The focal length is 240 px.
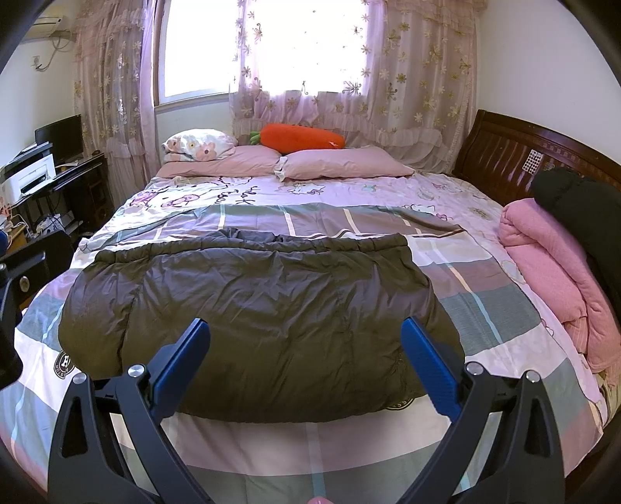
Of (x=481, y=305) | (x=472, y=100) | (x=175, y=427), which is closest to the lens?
(x=175, y=427)

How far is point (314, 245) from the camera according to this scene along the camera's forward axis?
349 mm

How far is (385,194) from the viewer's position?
0.97 m

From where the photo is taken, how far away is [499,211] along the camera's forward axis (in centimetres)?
94.7

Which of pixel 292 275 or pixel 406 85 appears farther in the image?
pixel 406 85

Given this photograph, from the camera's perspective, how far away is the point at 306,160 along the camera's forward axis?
1093 millimetres

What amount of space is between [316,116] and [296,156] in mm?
437

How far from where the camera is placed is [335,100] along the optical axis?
1.25 meters

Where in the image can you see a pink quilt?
(543, 256)

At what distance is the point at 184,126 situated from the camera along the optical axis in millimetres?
1314

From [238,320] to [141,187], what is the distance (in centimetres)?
167.3

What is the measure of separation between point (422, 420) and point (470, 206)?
104.6 cm

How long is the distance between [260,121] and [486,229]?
53.54 inches

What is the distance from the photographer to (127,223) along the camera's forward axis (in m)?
0.70

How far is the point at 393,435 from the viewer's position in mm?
240

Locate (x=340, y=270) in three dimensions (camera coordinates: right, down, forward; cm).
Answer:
(4.7, 2.5, 32.5)

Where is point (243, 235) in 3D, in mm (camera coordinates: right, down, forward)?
(-106, -28, 393)

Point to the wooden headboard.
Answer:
[505,155]

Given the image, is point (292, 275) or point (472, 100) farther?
point (472, 100)
